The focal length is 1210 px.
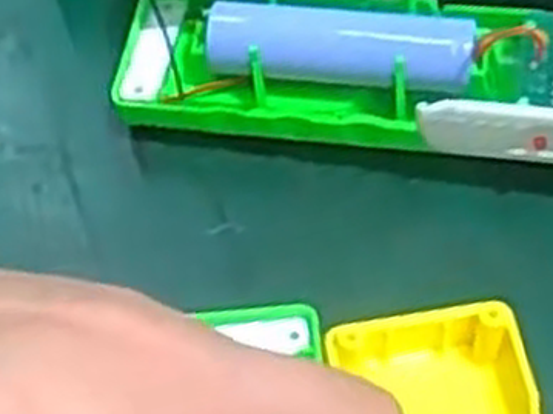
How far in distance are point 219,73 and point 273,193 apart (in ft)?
0.111

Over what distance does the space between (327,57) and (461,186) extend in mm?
48

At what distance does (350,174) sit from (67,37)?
9.1 cm

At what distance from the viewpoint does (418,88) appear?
0.295m

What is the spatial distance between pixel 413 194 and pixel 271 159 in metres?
0.038

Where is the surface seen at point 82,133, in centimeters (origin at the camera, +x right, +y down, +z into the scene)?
(-5.1, -2.0, 32.1)

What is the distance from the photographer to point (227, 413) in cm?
18.2

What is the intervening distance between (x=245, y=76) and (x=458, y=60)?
5.5 centimetres

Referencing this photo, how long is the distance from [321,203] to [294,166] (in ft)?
0.040

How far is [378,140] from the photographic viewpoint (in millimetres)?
302

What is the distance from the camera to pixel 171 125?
12.36 inches

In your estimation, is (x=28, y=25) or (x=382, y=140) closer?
(x=382, y=140)

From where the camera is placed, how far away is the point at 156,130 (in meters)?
0.320

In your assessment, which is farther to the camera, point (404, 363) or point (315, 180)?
point (315, 180)

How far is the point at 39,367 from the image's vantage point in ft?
0.575

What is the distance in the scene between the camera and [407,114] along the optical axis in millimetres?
297

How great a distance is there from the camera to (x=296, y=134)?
304 mm

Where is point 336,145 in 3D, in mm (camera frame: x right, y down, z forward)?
(15, -16, 310)

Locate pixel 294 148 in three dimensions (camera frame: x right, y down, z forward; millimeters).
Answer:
(5, -15, 314)

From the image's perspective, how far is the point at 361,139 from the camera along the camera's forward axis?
302mm

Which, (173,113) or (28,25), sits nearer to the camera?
(173,113)
